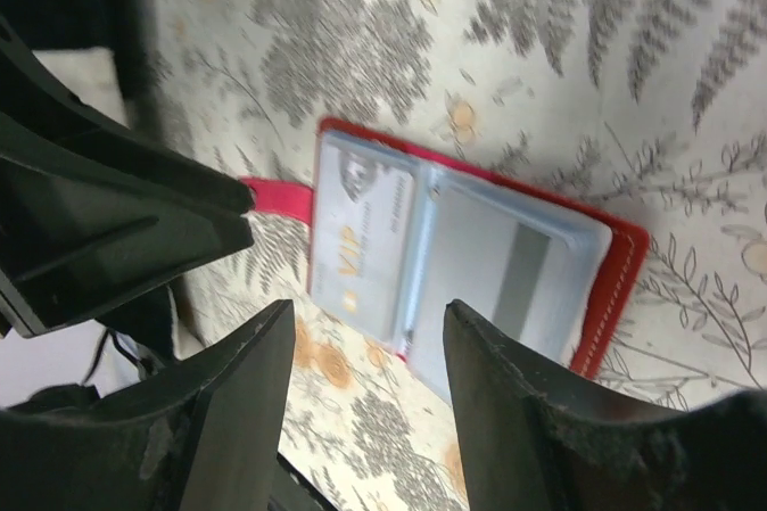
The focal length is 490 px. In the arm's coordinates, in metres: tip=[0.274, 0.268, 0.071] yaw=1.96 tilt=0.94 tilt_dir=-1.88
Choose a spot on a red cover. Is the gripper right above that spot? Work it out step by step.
Red cover: pixel (282, 198)
Where the gripper would land: (473, 265)
Gap right in the image ~ -0.140 m
Gap up in the image ~ 0.001 m
Image right, in the arm's axes = (cos(yaw), sin(yaw)) = (cos(1.96), sin(1.96)) = (-0.379, 0.925)
Image up, in the arm's axes = (-sin(yaw), cos(yaw)) = (-0.925, -0.379)
Move = gap right * image right + gap up * image up = -0.140 * (-0.379, 0.925) + 0.001 * (-0.925, -0.379) = (0.052, -0.130) m
Goal = tip + move = (0.274, 0.268) + (0.052, -0.130) = (0.326, 0.138) m
Distance to move = sqrt(0.052**2 + (-0.130)**2) = 0.140 m
Lined up (within 0.02 m)? 0.140 >= 0.02, so no
